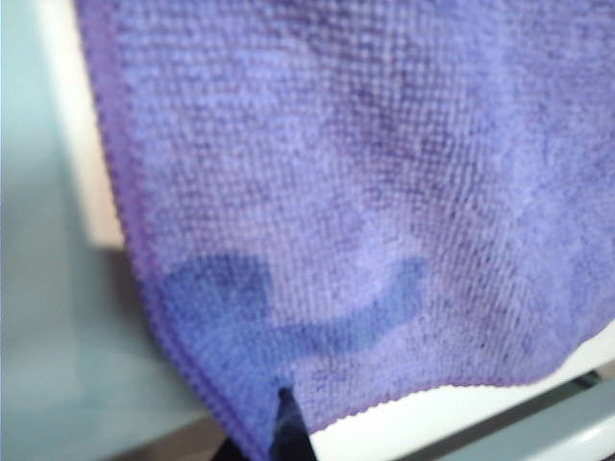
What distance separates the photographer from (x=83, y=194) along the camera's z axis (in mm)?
66

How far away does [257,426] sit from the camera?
8.3 cm

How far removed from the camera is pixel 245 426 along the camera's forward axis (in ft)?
0.270

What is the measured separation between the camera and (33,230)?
66 mm

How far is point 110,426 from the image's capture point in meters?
0.086

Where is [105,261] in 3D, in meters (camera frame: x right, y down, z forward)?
(-0.035, 0.005, 0.072)

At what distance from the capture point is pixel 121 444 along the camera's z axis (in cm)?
8.9

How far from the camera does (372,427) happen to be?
5.01 inches

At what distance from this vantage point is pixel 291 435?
0.265 feet

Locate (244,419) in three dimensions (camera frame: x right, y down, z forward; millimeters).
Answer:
(-14, 36, 85)

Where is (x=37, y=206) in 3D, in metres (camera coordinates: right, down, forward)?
(-0.041, -0.004, 0.064)

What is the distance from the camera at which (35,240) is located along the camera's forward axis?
0.219 ft
